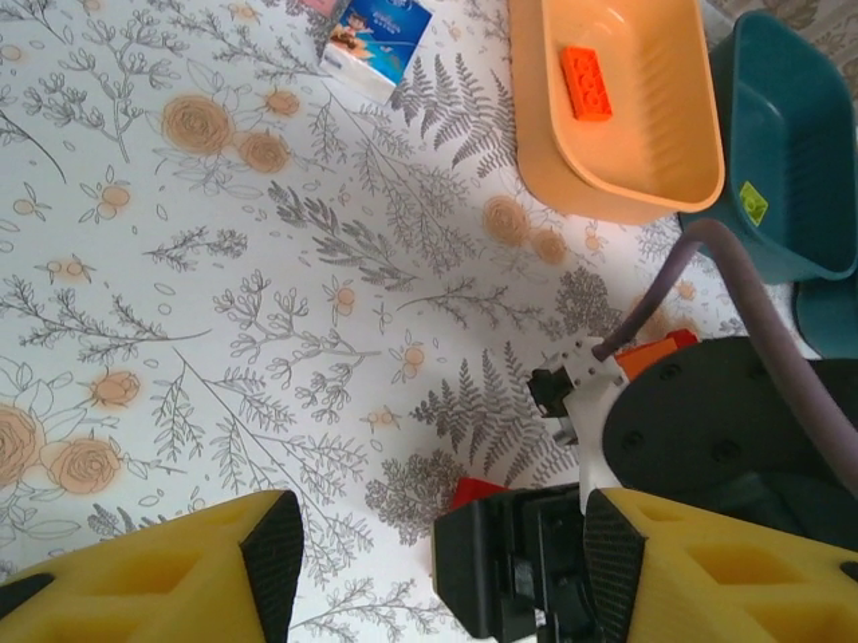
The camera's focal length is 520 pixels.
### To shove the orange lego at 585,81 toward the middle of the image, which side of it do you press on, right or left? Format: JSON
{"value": "right"}

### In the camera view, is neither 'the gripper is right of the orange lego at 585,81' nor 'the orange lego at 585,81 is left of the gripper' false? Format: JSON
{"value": "no"}

